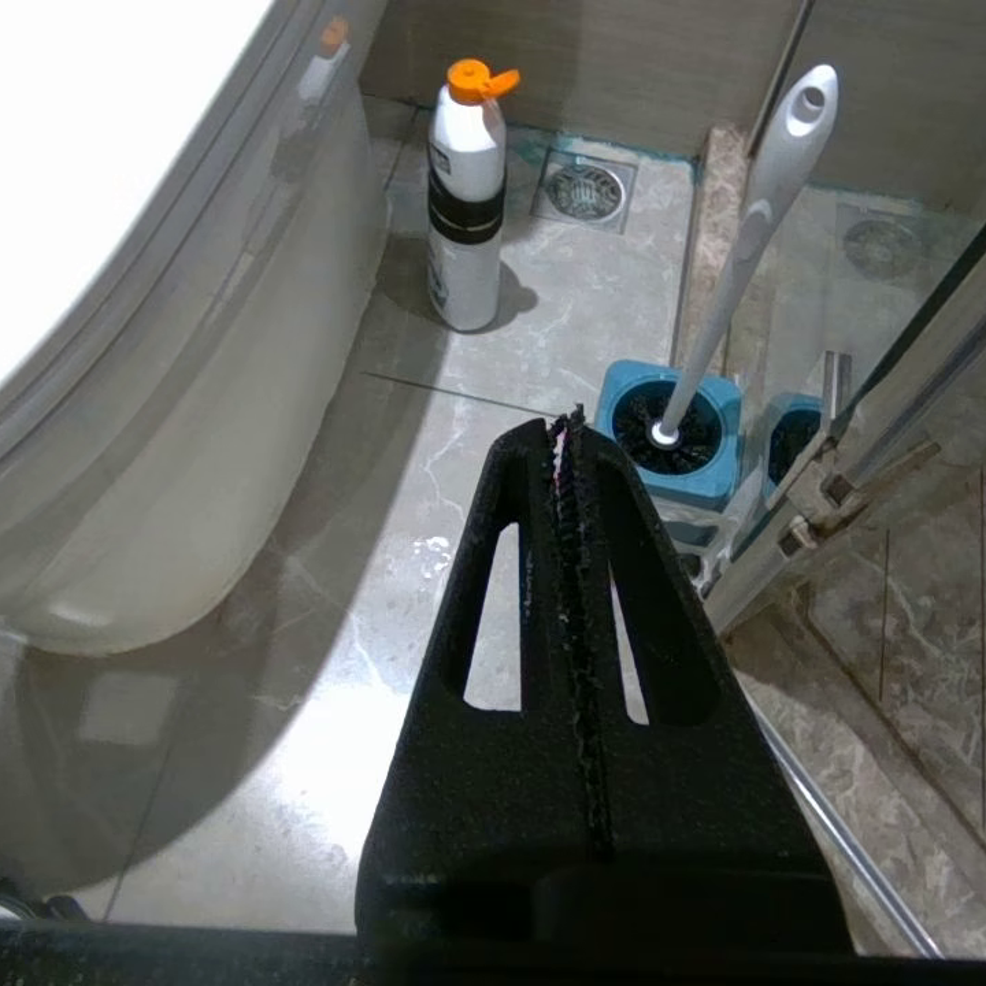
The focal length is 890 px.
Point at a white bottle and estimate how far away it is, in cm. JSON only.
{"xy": [466, 145], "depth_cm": 63.5}
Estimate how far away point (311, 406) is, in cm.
75.4
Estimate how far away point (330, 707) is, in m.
0.671
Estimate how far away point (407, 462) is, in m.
0.763
